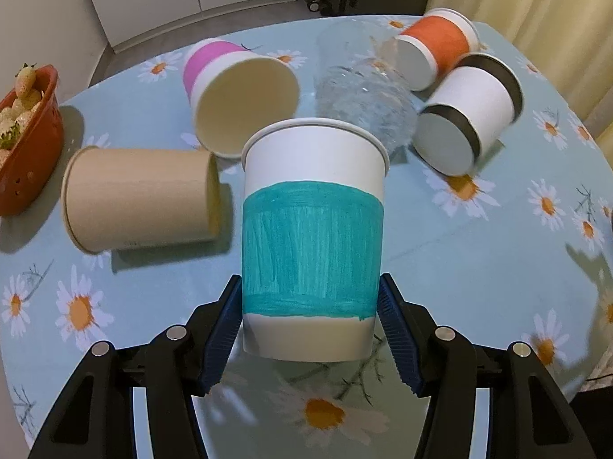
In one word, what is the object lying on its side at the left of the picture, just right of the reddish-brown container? Cup
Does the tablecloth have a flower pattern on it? Yes, it has daisies.
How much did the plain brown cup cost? I can't tell from a photo.
Before I do anything, I need to know how wide the teal-banded white paper cup at (312, 233) is. It's about 56 mm across.
